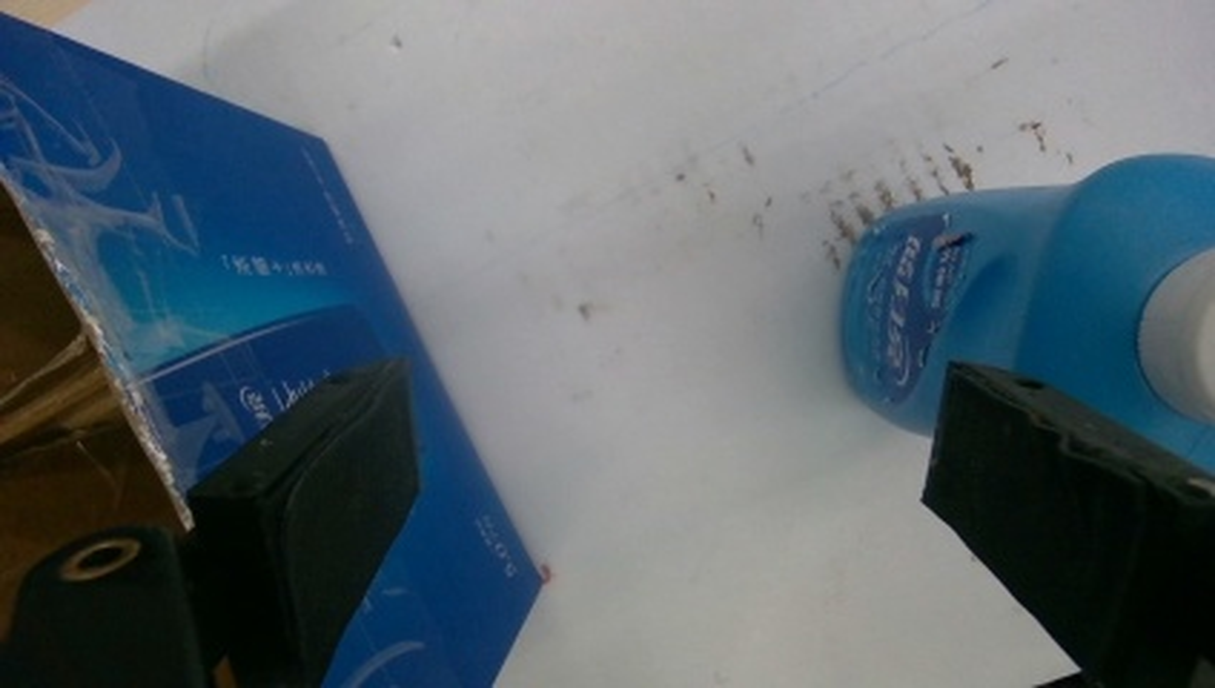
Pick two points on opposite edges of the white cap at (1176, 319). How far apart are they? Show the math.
Physical span ≈ 2.5 cm
Endpoints: (1176, 268), (1176, 408)
Span in pixels = 408 - 268 = 140 px
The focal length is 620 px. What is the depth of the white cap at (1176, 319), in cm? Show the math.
Depth = focal length * physical span / span in pixels = 620 * 2.5 / 140 = 11.1 cm
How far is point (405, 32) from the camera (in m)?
0.29
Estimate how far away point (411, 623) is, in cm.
20.3
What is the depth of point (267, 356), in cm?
19.4
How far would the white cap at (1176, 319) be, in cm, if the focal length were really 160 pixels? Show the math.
Depth = focal length * physical span / span in pixels = 160 * 2.5 / 140 = 2.9 cm
